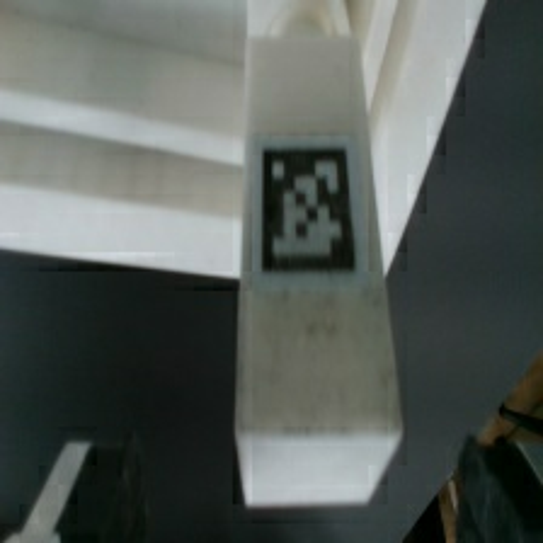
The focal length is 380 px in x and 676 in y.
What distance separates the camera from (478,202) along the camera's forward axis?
0.621ft

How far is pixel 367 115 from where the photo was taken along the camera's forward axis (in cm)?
9.9

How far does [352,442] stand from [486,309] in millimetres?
190

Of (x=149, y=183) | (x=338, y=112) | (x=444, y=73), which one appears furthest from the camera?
(x=149, y=183)

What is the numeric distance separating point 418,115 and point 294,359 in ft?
0.262

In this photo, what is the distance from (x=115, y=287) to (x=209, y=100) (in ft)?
0.320

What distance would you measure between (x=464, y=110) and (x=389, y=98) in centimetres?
5.8

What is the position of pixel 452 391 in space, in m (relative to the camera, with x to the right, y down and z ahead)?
(0.123, 0.049, 0.269)

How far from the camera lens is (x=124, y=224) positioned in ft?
0.487

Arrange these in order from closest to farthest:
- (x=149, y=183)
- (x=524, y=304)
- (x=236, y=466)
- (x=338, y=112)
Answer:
(x=338, y=112) < (x=149, y=183) < (x=524, y=304) < (x=236, y=466)

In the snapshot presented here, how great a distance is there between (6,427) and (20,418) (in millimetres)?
15

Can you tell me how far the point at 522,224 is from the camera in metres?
0.198

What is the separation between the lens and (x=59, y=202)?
0.467ft

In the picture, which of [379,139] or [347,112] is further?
[379,139]

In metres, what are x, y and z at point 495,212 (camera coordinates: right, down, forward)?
(0.111, -0.016, 0.193)

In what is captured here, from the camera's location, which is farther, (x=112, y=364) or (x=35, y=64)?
(x=112, y=364)

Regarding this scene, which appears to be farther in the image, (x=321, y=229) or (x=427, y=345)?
(x=427, y=345)

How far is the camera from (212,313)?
0.217m

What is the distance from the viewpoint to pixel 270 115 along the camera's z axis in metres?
0.098

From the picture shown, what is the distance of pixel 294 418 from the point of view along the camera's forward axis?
0.241 feet

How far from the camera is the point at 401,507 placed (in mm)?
356

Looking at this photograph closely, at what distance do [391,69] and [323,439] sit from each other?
79mm

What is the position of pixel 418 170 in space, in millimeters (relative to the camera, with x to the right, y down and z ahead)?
(53, -20, 142)
